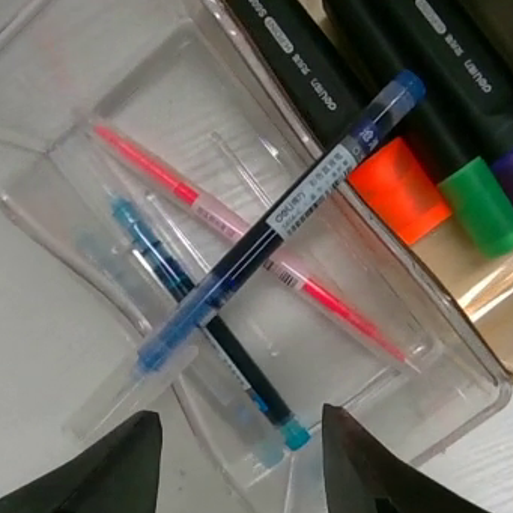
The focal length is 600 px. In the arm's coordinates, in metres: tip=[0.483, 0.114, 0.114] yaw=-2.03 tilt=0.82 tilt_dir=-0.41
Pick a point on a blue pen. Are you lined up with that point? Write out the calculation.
Blue pen: at (403, 92)
Where the gripper would land if it went straight down: (258, 384)
Offset right in the picture ≈ 0.044 m
Offset up in the picture ≈ 0.087 m
Picture right, in the arm's axes = (cos(yaw), sin(yaw)) = (cos(-2.03), sin(-2.03)) = (-0.443, -0.896)
Picture up, in the arm's axes = (-sin(yaw), cos(yaw)) = (0.896, -0.443)
Move = offset right × picture right + offset up × picture up = 0.044 × (-0.443, -0.896) + 0.087 × (0.896, -0.443) = (0.058, -0.078) m
New position = tip + move = (0.483, 0.114) + (0.058, -0.078) = (0.541, 0.036) m
Distance to move = √(0.058² + (-0.078)²) = 0.097 m
Lined up (within 0.02 m)? 0.097 ≥ 0.02, so no
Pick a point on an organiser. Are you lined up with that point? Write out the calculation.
Organiser: at (146, 60)
Where the gripper would land if it went straight down: (258, 384)
Offset right in the picture ≈ -0.040 m
Offset up in the picture ≈ 0.119 m
Picture right, in the arm's axes = (cos(yaw), sin(yaw)) = (cos(-2.03), sin(-2.03)) = (-0.443, -0.896)
Picture up, in the arm's axes = (-sin(yaw), cos(yaw)) = (0.896, -0.443)
Move = offset right × picture right + offset up × picture up = -0.040 × (-0.443, -0.896) + 0.119 × (0.896, -0.443) = (0.124, -0.017) m
New position = tip + move = (0.483, 0.114) + (0.124, -0.017) = (0.607, 0.097) m
Distance to move = √(0.124² + (-0.017)²) = 0.125 m
Lined up (within 0.02 m)? 0.125 ≥ 0.02, so no
